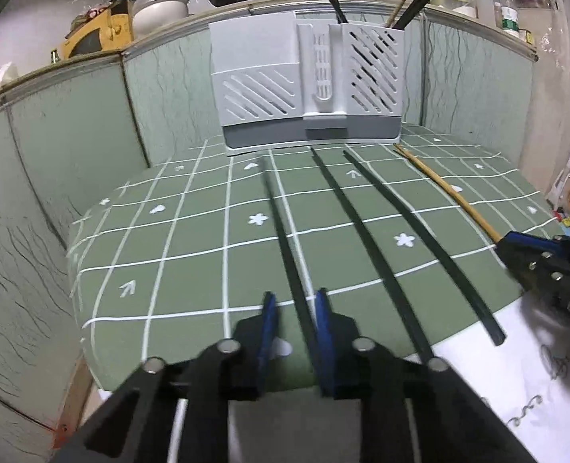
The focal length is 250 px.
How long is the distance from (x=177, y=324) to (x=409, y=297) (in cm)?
13.0

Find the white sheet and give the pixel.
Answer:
(541, 360)

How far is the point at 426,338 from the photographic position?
0.10m

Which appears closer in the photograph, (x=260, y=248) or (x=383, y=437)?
(x=383, y=437)

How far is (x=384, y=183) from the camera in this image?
0.695 feet

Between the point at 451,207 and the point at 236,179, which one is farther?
the point at 236,179

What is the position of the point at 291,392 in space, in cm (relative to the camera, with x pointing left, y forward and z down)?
(-0.2, 9.0, 6.9)

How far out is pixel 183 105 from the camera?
0.63m

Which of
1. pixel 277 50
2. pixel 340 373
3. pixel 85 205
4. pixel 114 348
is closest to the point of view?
pixel 340 373

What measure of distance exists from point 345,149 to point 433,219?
6.03 inches

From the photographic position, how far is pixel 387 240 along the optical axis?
15.5 cm

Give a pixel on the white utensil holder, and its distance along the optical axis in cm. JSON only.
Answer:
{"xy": [308, 82], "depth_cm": 25.5}

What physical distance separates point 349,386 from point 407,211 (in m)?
0.15

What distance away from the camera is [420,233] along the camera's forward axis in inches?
6.15

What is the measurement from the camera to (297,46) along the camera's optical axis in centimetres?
22.5

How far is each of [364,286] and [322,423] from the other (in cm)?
7.7

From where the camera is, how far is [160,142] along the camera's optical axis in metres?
0.72

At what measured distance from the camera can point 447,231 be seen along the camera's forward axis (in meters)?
0.15

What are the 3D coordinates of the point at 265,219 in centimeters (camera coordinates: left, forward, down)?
(1.5, 18.4, -0.9)
